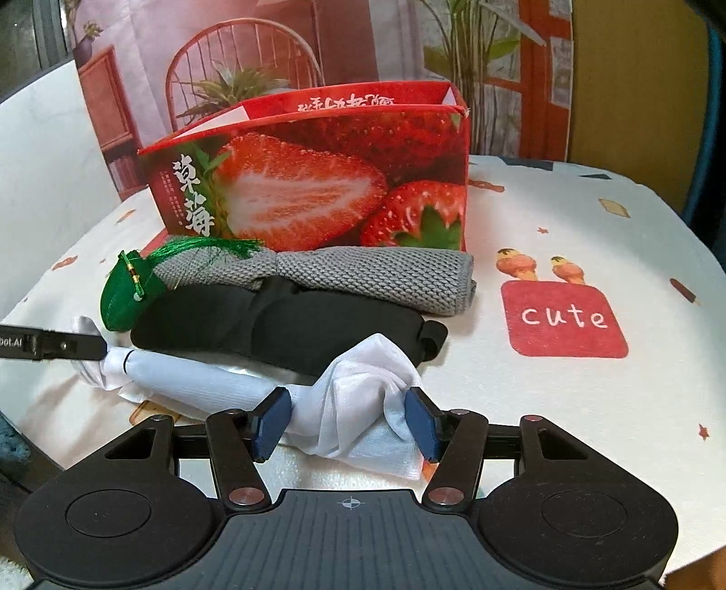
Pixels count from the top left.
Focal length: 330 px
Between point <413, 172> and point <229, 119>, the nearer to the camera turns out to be point <413, 172>.
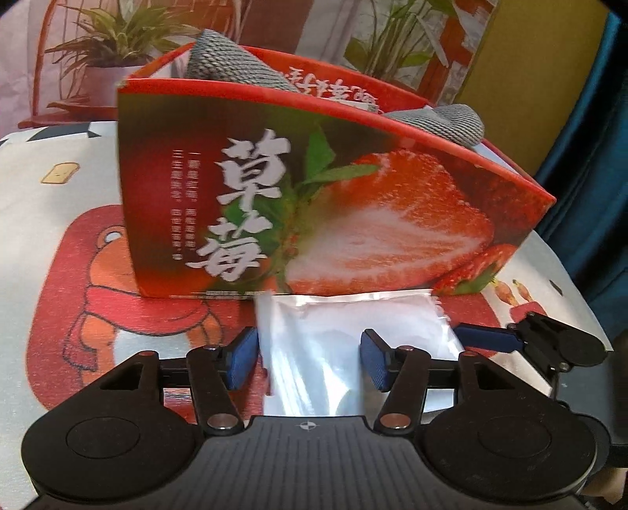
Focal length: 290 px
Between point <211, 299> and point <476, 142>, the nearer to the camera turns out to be point <211, 299>.
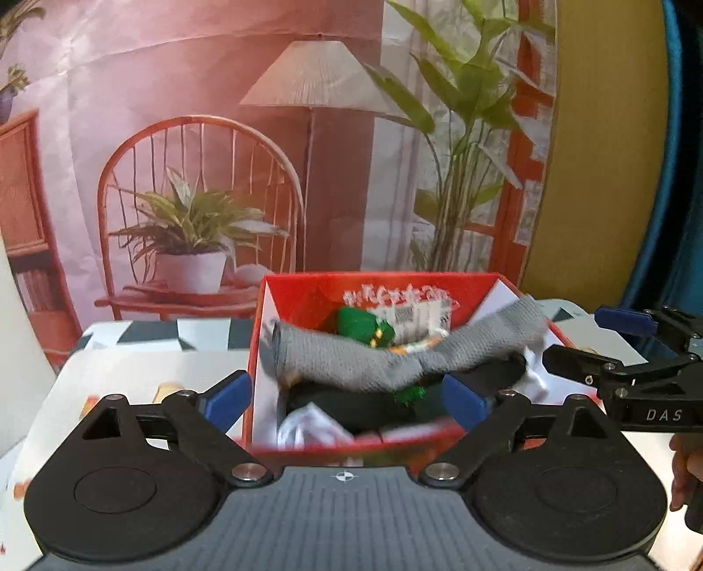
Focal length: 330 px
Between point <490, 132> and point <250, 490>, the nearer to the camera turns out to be point <250, 490>.
